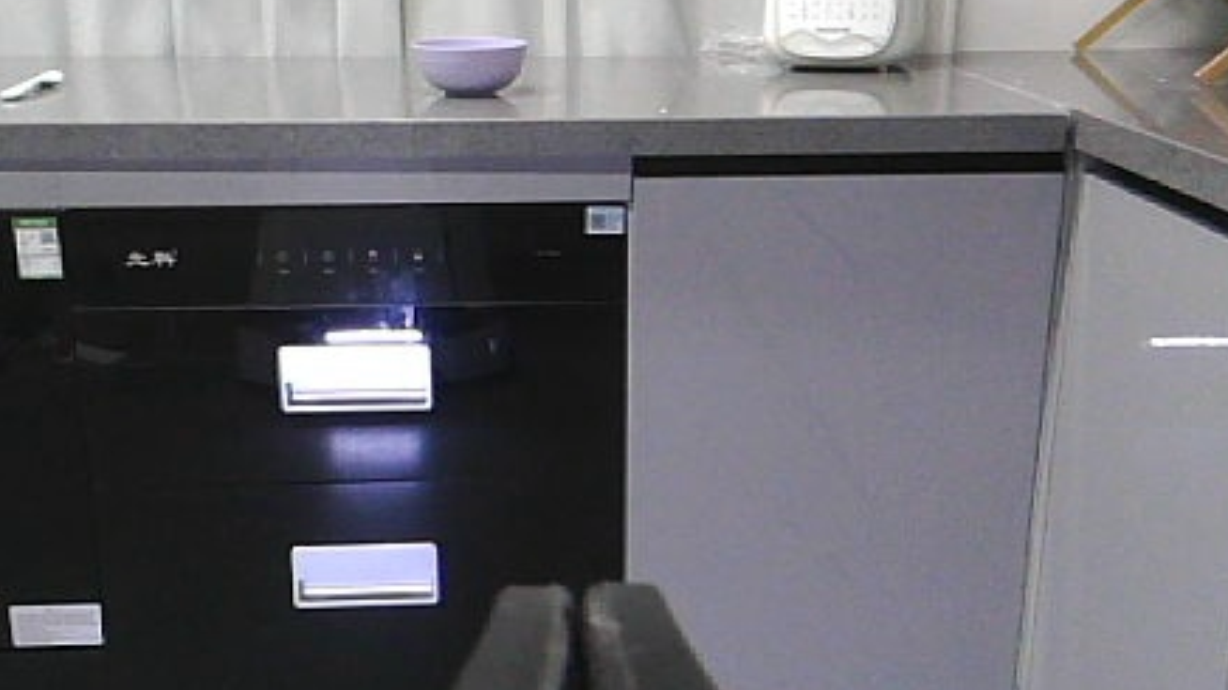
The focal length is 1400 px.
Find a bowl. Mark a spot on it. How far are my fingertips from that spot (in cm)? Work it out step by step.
Where the fingertips would meet: pixel (584, 688), depth ≈ 12.0 cm
Bowl: pixel (466, 66), depth ≈ 154.8 cm
Ahead = object depth - fingertip depth = 154.8 - 12.0 = 142.8 cm
Right of the fingertips ≈ -12.9 cm
Down from the fingertips ≈ -33.3 cm
Distance = √(ahead² + right² + down²) = √(142.8² + (-12.9)² + (-33.3)²) = 147.2 cm
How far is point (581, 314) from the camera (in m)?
1.508
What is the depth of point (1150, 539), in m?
1.299
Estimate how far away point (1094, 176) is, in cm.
141.7
